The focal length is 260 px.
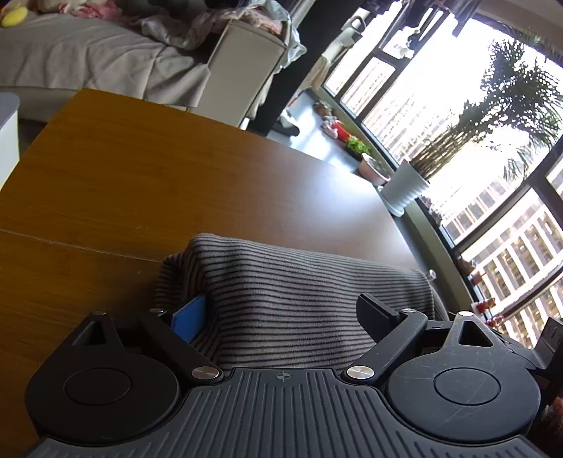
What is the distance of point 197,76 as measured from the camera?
767mm

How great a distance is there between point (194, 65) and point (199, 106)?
167 millimetres

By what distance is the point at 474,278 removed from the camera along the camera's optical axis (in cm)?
163.0

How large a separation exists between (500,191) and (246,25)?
6.603 ft

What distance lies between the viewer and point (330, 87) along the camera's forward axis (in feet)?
11.756

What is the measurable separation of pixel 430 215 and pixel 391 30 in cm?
258.3

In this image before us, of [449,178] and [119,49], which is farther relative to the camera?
[449,178]

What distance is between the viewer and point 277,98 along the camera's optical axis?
144.5 cm

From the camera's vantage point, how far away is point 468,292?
1.571 meters

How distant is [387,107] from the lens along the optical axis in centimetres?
264.8

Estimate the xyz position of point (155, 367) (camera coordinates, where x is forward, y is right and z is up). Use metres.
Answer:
(0.059, -0.035, -0.036)

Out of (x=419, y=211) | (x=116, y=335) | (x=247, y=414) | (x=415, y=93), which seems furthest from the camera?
(x=415, y=93)

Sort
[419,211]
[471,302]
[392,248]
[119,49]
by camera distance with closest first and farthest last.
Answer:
[392,248]
[119,49]
[471,302]
[419,211]

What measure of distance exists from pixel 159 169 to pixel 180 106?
0.743 meters

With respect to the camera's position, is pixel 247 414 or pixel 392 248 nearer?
pixel 247 414

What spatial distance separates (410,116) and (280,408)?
2982mm

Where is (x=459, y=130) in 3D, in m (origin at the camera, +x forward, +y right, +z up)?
(1.630, 1.402, 0.819)

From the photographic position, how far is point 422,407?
45 mm

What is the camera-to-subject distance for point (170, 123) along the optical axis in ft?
1.006

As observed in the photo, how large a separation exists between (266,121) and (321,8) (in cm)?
80.4

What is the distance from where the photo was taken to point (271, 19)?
0.741 m

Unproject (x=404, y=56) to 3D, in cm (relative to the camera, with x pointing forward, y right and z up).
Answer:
(232.8, 143.1, 207.0)

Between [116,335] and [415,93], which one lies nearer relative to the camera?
[116,335]
